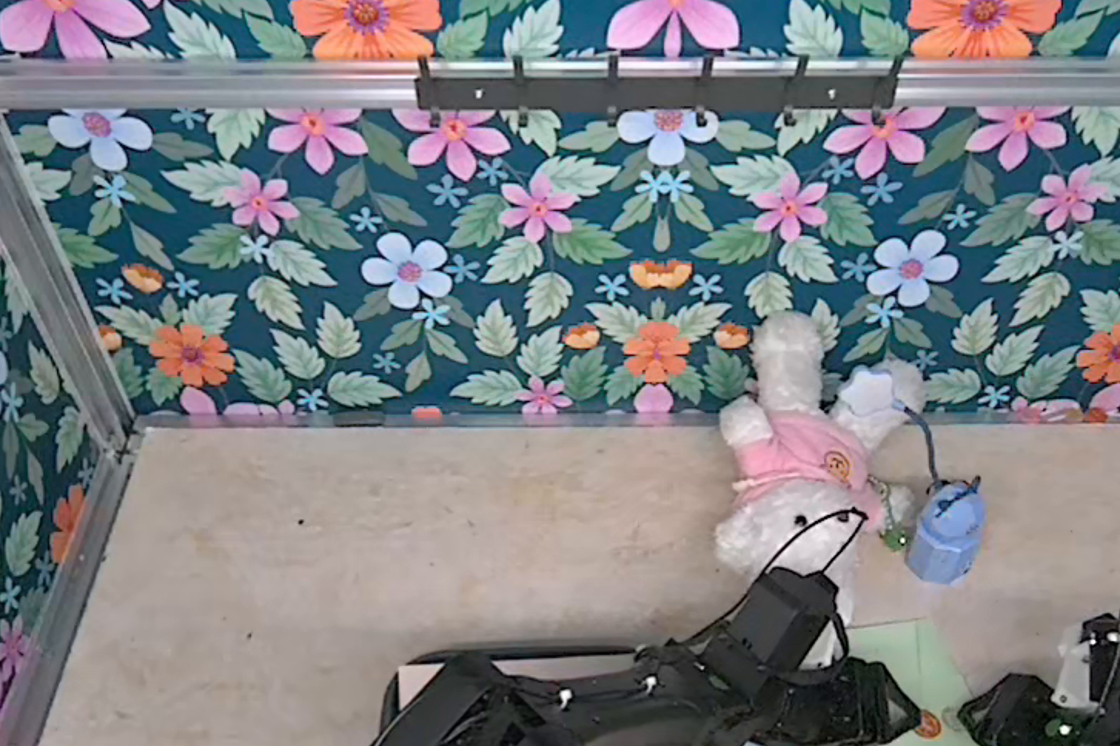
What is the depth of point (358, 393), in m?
1.24
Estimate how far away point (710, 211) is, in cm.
107.1
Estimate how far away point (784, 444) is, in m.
1.08
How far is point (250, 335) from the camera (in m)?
1.17
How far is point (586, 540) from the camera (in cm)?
112.1
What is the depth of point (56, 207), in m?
1.06
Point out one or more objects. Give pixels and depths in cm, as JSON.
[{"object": "blue faceted toy figure", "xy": [952, 515], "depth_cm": 103.2}]
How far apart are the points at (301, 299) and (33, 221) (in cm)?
24.9
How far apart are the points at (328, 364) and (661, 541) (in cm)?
40.7
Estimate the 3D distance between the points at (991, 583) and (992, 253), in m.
0.32
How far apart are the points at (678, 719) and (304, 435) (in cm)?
69.3
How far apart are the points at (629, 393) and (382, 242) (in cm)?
31.4
